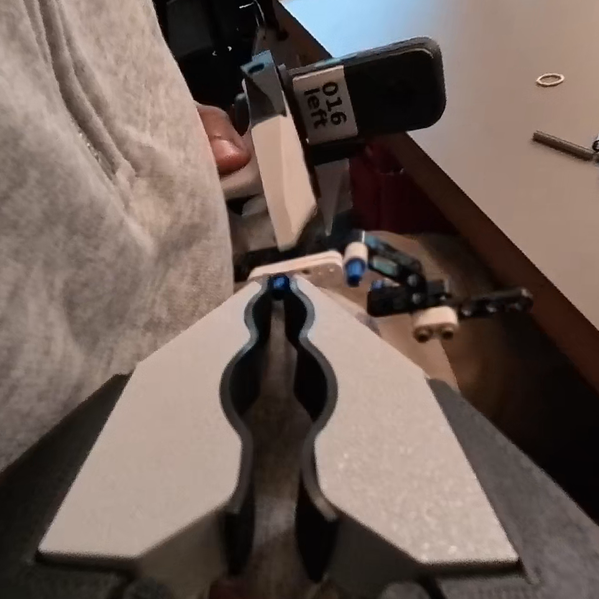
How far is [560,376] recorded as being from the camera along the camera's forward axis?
283 millimetres

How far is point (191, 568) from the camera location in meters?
0.066

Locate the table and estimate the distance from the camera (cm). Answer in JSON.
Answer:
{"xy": [588, 341], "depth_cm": 22.1}

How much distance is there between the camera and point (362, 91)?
28.4cm

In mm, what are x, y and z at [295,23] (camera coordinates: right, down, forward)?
(-8, -315, 592)

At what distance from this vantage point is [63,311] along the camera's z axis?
0.105m

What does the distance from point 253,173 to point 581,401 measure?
21.5cm

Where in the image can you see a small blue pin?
(278, 281)

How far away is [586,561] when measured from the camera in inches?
2.51

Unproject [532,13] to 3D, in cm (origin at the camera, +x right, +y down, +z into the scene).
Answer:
(19.7, -24.3, 45.1)

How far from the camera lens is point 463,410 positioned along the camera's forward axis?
8.8 cm

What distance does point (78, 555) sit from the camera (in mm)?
61

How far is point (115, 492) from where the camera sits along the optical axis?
0.229 feet
